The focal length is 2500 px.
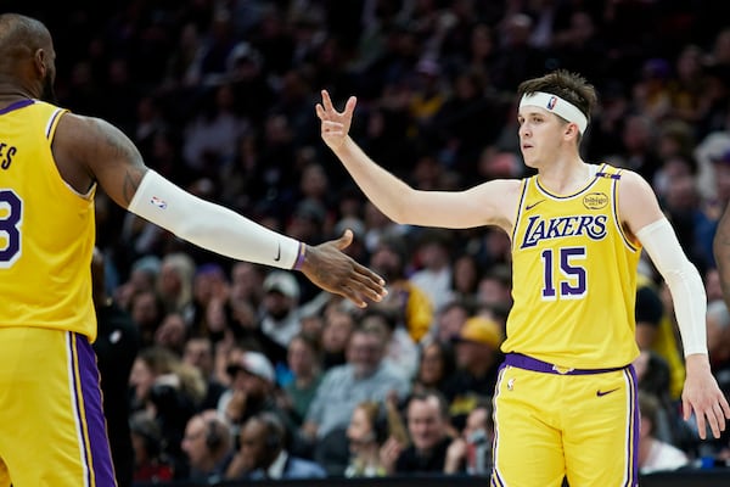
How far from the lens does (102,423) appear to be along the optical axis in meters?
8.49

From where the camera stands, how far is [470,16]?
28062 millimetres

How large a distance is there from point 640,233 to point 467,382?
7.67 meters

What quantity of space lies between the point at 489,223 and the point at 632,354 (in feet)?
3.62

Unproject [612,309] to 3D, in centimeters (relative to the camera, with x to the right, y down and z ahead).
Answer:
(100, 27, 1012)

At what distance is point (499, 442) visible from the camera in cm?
1010

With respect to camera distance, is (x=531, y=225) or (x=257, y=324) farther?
(x=257, y=324)

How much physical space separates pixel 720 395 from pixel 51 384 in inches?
110

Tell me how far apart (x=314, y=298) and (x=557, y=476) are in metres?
12.8

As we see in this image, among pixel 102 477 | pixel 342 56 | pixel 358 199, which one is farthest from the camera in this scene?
pixel 342 56

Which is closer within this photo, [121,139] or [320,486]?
[121,139]

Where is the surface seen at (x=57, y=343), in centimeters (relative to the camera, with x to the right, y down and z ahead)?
(-102, 33, 834)

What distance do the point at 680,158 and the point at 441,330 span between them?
2.74 metres

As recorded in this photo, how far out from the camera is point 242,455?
1661cm

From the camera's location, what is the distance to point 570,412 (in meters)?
9.90

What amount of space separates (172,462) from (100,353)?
4.06 m

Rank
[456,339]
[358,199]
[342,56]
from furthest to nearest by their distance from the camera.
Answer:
[342,56], [358,199], [456,339]

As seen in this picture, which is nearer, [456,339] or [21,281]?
[21,281]

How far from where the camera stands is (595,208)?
10250mm

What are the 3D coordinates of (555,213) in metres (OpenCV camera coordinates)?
(0.79, -0.12, 10.37)

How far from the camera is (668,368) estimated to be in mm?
15656

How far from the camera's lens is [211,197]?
26.4 metres

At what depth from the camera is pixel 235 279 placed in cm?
2287
